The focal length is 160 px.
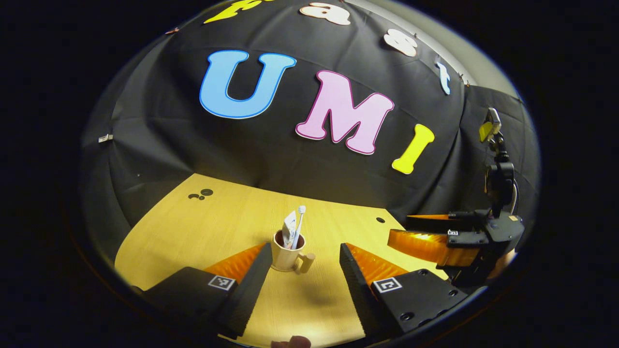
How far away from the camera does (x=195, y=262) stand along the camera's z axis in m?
0.238

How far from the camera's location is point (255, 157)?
1.973ft

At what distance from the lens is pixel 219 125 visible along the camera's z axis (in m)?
0.496

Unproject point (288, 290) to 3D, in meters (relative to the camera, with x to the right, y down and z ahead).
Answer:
(-0.049, 0.294, 0.265)

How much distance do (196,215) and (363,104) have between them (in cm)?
75.3

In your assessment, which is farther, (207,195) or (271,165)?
(271,165)

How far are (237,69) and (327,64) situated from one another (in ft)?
1.079

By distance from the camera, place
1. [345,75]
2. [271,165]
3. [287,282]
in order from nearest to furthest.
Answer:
[287,282]
[345,75]
[271,165]

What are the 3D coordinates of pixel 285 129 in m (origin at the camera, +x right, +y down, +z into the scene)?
(-0.091, -0.209, 0.549)

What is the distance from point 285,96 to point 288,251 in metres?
0.542

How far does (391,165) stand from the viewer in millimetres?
695

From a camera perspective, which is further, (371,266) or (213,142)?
(213,142)

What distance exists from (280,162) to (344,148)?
0.272 meters

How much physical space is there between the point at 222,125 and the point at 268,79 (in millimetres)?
259

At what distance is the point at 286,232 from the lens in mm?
314

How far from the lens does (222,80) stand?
1.253ft

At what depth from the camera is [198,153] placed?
54.5 cm

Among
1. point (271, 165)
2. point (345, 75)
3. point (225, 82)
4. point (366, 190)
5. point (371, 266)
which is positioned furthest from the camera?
point (366, 190)

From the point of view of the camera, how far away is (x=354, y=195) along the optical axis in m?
0.769

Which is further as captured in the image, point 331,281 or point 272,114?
point 272,114

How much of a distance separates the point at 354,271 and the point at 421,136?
83.3cm

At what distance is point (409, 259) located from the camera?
470 mm

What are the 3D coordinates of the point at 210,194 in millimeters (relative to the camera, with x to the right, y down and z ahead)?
(-396, 71, 522)
